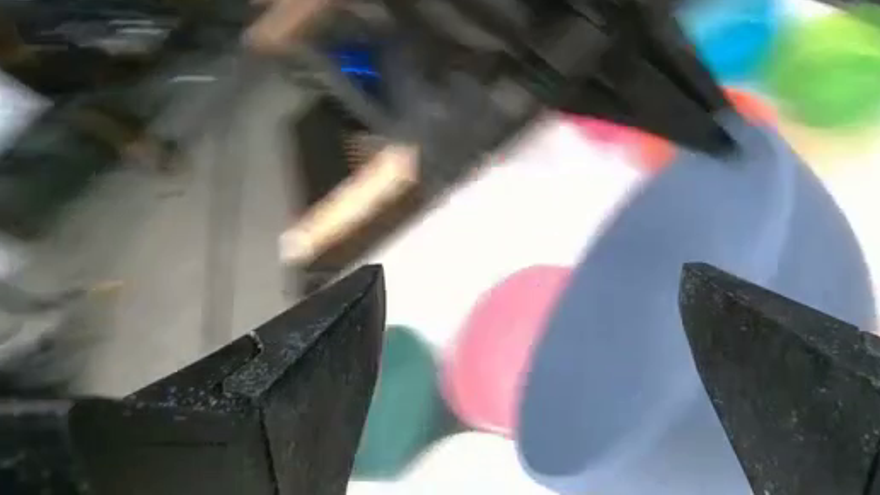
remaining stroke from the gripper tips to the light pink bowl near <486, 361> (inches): 13.3
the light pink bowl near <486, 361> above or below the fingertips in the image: below
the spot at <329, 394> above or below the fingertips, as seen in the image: below
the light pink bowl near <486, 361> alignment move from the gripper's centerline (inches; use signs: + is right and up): [-0.3, -10.6]
